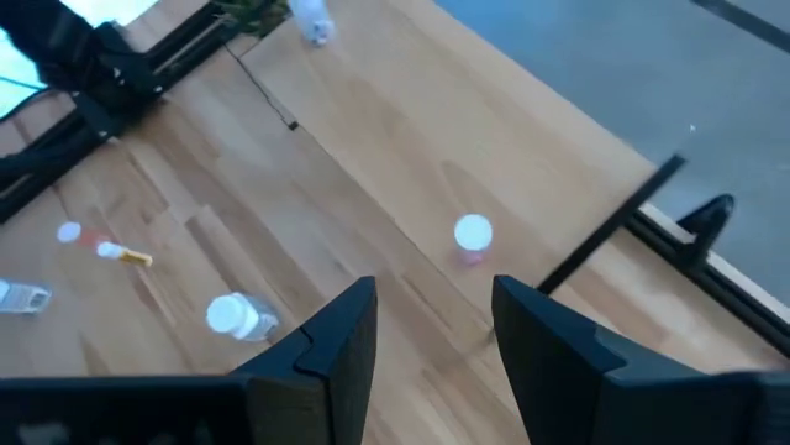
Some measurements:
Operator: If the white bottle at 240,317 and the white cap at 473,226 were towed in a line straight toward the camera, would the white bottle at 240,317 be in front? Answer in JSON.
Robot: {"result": "no"}
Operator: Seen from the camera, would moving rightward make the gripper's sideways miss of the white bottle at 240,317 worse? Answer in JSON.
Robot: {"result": "yes"}
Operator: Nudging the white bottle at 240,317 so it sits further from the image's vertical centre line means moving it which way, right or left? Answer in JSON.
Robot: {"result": "left"}
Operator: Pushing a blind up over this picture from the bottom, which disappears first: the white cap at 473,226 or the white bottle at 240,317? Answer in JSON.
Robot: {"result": "the white bottle"}
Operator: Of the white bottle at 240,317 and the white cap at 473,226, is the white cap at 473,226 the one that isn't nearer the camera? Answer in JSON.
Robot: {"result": "no"}
